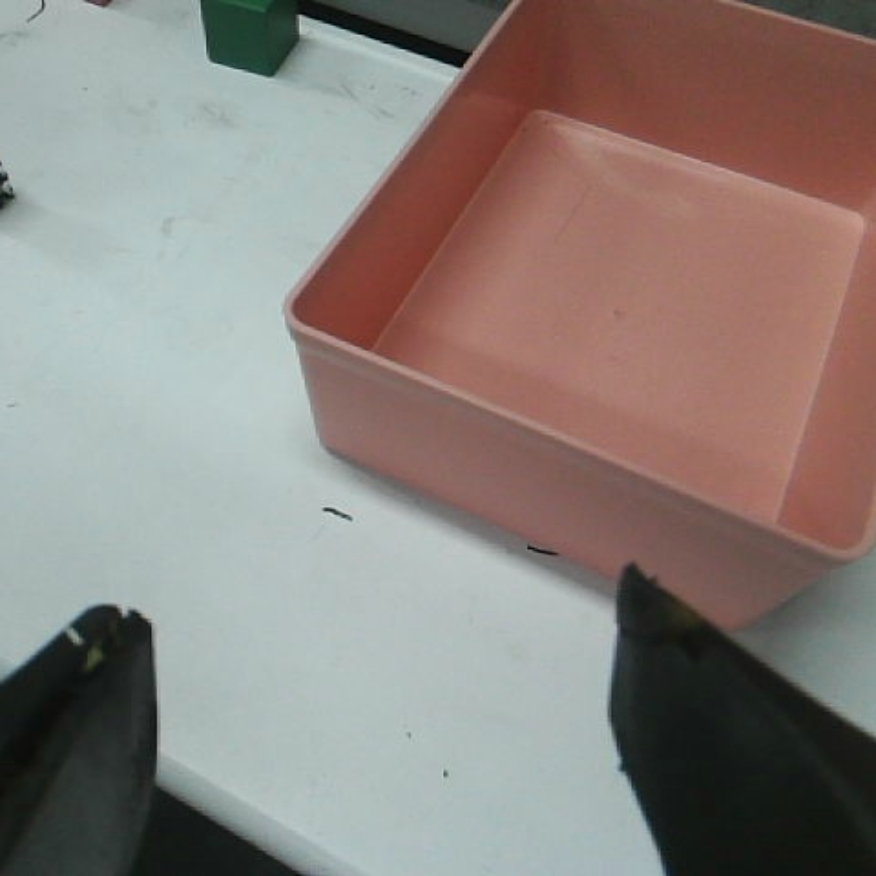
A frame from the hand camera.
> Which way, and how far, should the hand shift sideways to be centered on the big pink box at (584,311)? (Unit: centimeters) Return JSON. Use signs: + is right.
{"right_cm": 11.9}
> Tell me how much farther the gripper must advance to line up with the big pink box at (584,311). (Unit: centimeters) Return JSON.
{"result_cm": 39.2}
